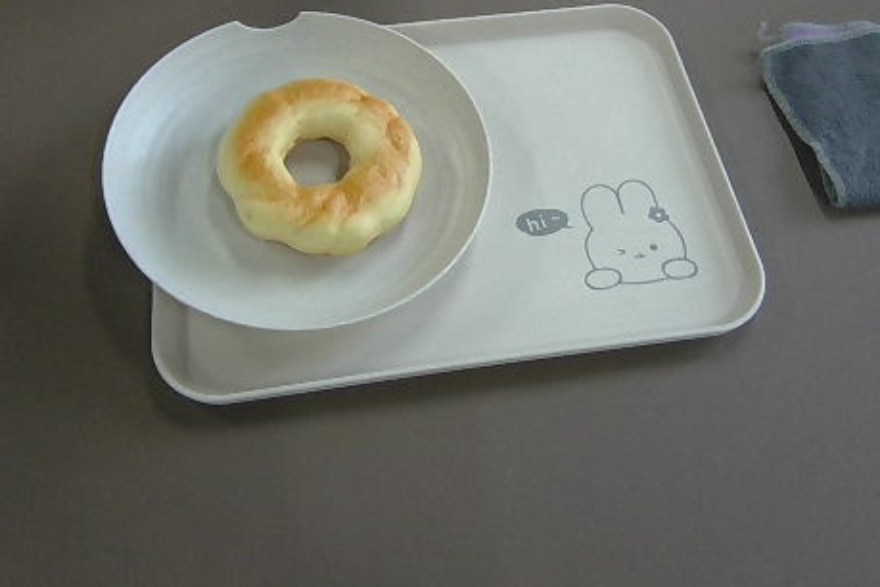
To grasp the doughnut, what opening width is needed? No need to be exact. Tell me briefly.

In reality, the doughnut is 103 millimetres wide.

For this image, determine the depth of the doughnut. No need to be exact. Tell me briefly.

The doughnut sits 443 millimetres from the camera.

